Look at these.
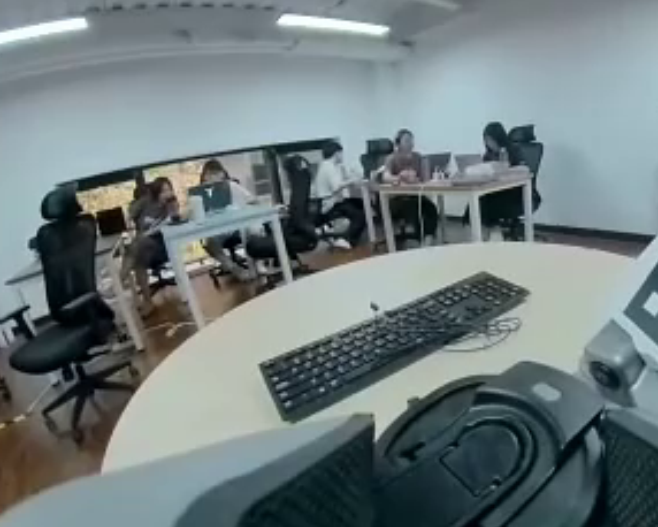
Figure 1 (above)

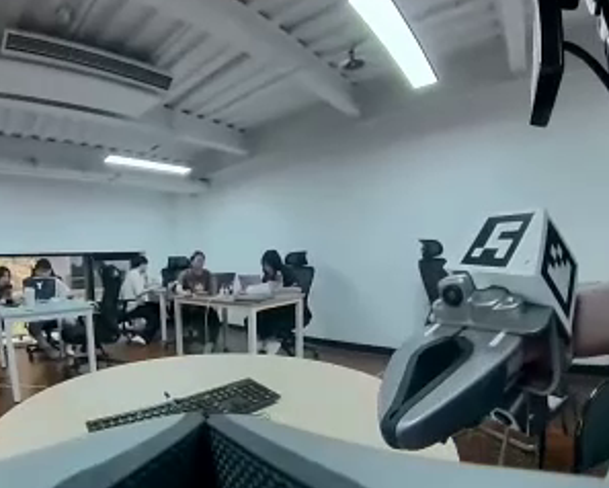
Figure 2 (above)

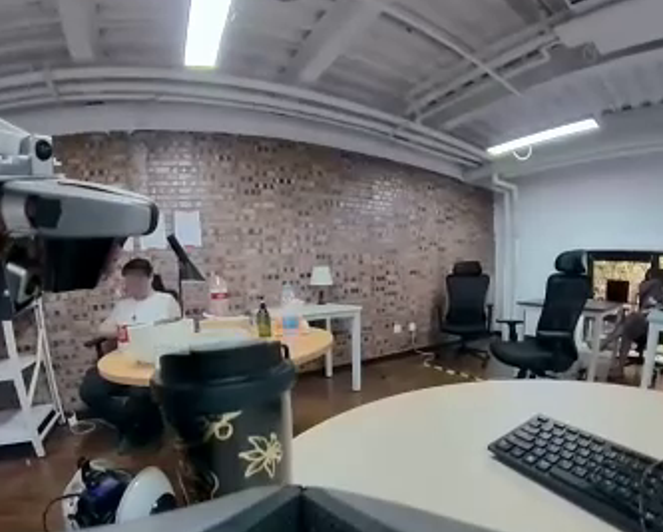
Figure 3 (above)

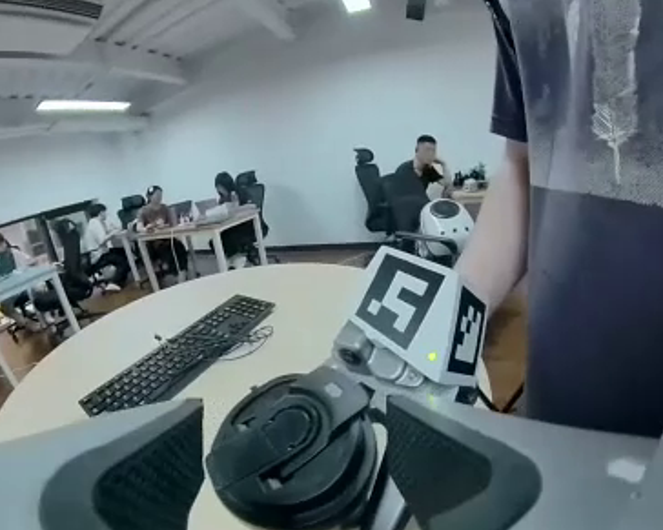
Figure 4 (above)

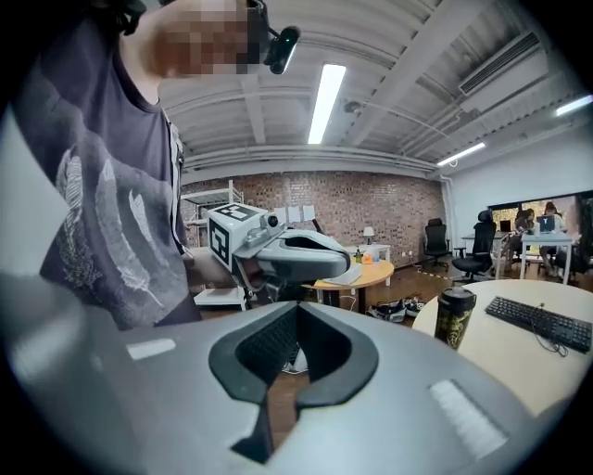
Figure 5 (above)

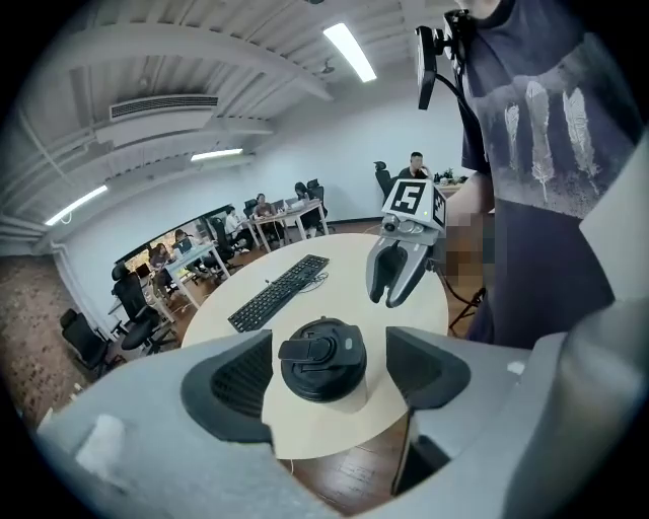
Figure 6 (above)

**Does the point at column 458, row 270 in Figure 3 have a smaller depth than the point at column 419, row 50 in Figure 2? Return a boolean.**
false

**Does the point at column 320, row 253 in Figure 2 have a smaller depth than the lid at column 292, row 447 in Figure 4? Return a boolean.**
false

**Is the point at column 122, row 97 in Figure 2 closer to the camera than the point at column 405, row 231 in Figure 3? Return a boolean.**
true

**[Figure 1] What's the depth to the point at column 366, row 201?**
approx. 4.10 metres

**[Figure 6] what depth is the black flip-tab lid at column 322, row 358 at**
approx. 0.12 metres

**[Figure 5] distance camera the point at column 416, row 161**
approx. 2.49 metres

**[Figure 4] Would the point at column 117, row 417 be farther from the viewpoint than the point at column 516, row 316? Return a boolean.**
false

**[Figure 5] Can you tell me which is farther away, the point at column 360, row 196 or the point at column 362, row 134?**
the point at column 360, row 196

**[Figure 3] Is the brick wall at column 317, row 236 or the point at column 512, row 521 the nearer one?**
the point at column 512, row 521

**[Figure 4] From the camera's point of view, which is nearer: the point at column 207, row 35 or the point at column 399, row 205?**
the point at column 399, row 205

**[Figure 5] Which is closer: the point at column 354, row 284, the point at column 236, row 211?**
the point at column 236, row 211

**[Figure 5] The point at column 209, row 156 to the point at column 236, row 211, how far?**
approx. 2.69 metres

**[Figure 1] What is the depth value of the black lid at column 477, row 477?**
approx. 0.09 metres

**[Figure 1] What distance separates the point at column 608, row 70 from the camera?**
approx. 1.98 metres

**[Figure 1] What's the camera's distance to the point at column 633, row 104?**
approx. 1.87 metres

